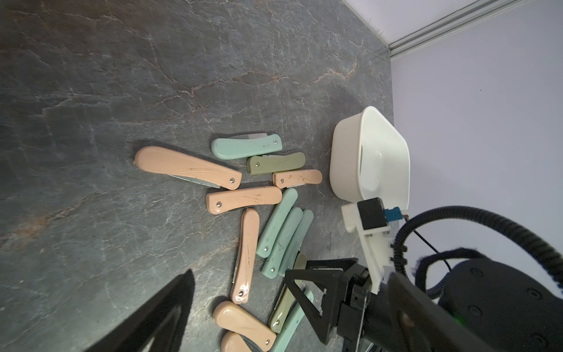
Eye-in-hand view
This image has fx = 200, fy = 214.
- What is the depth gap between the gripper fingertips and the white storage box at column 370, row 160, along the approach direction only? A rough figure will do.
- ~0.38 metres.
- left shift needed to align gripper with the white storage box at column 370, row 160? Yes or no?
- No.
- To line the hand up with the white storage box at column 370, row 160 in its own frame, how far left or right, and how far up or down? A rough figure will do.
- Right 0.21 metres and down 0.10 metres.
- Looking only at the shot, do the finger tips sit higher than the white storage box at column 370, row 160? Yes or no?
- No.
